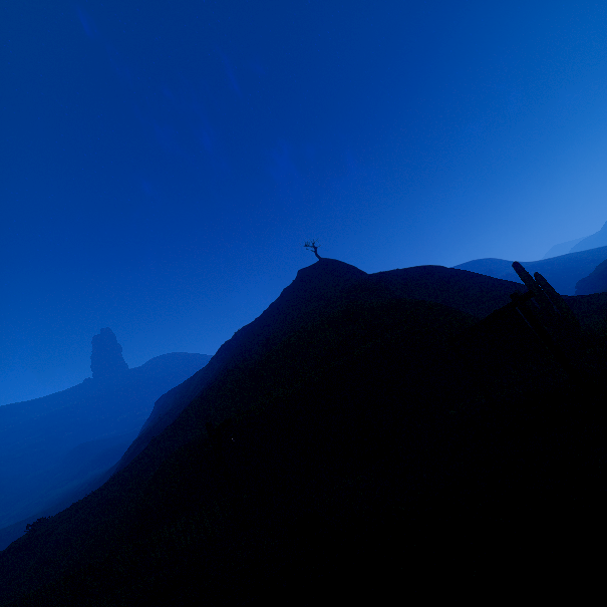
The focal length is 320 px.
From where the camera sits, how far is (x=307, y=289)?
138ft

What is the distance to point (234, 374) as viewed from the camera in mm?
25323

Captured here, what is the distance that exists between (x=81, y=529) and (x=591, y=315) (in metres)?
35.7

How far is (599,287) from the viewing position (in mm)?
65914

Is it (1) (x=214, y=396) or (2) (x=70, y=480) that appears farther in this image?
(2) (x=70, y=480)

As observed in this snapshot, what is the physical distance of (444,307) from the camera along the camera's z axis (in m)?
15.9

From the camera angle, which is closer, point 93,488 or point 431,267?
point 431,267

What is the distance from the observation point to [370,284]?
29.2 m

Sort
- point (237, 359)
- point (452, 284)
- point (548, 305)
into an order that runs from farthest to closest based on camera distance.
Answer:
1. point (237, 359)
2. point (452, 284)
3. point (548, 305)

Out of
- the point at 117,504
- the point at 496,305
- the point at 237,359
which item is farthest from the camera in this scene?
the point at 237,359

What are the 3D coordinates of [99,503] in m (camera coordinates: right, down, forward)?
(-14.40, 14.15, 22.88)

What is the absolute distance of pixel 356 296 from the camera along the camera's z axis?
26.0 m

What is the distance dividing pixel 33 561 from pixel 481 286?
39.9 metres

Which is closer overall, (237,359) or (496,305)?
(496,305)

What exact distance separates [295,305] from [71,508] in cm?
2754

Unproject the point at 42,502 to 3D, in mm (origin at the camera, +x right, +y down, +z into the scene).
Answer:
(-57709, 44047, 71825)

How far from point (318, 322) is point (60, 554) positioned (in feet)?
66.0

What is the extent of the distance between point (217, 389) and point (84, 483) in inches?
2708

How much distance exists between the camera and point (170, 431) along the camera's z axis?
2622cm

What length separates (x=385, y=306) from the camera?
1775 centimetres

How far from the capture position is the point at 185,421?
26.2 m

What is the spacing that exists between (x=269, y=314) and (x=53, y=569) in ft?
101

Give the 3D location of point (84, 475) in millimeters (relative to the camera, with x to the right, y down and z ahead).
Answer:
(-54199, 42625, 80337)
